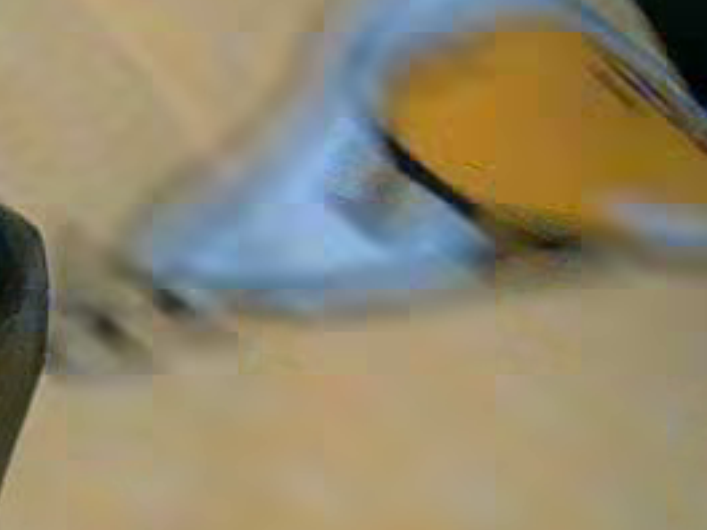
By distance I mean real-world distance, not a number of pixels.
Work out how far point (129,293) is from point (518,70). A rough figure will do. ~13 centimeters
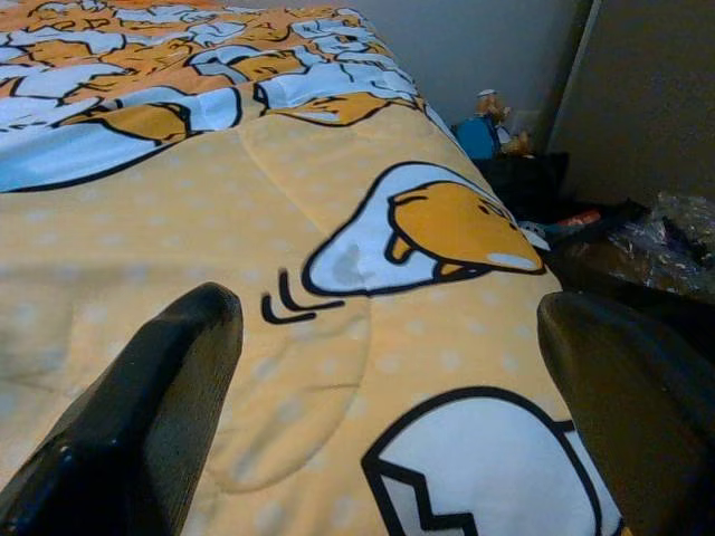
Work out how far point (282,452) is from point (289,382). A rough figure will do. ~3 centimeters
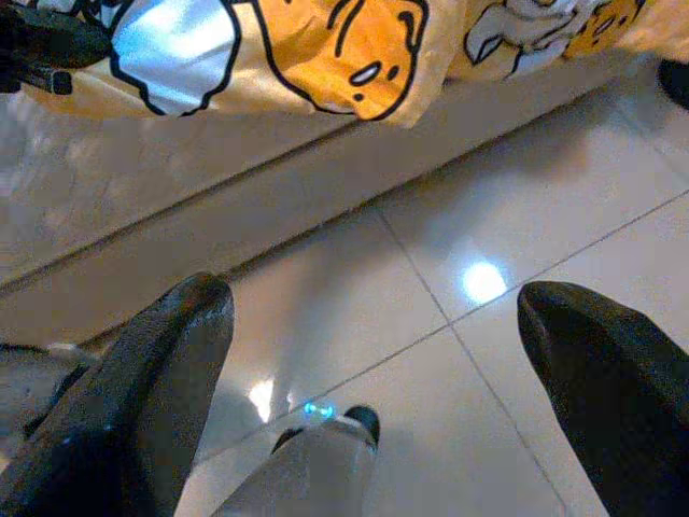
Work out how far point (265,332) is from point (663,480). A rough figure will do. ~67 centimeters
